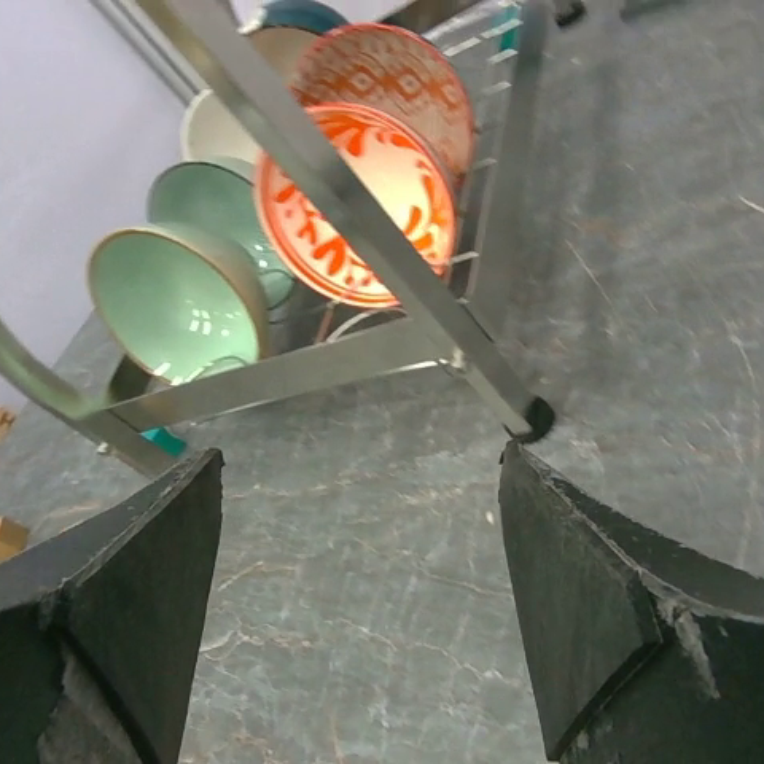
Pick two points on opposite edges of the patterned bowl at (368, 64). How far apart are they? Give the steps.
True span ~ 10.3 cm
Opposite edges: (311, 45), (473, 127)
Span in pixels = sqrt((473 - 311)**2 + (127 - 45)**2) = 182 px
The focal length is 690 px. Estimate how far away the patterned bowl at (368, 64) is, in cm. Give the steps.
Distance from the camera = focal length * true span / span in pixels = 690 * 10.3 / 182 = 39.0 cm
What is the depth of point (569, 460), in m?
0.304
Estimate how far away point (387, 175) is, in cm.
39.1
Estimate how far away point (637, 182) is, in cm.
38.1
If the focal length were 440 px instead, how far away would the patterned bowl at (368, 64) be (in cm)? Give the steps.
Distance from the camera = focal length * true span / span in pixels = 440 * 10.3 / 182 = 24.9 cm
